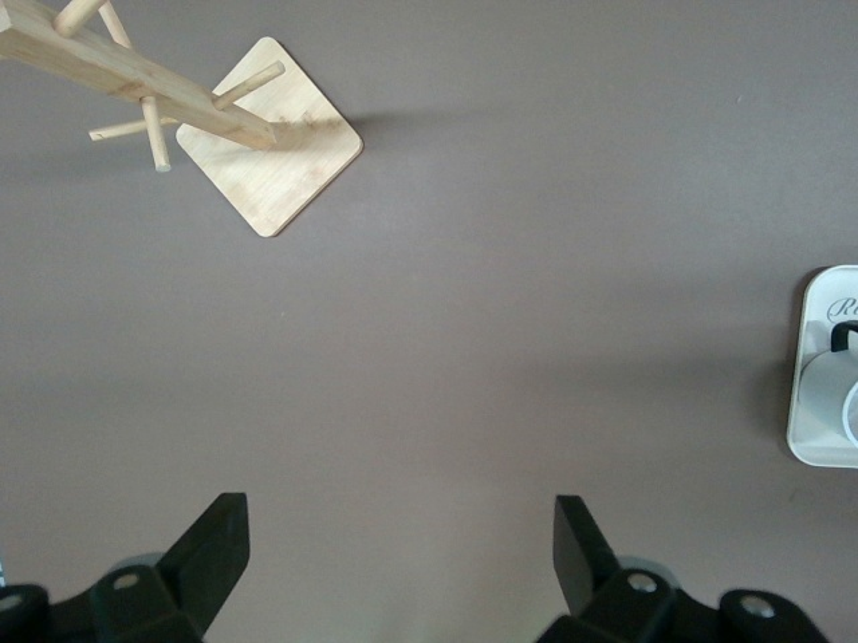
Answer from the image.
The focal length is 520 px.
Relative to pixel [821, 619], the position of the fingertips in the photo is higher.
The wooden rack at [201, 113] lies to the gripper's left.
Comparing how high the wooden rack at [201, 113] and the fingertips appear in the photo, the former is higher.
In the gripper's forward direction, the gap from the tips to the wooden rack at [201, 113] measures 28.6 cm.
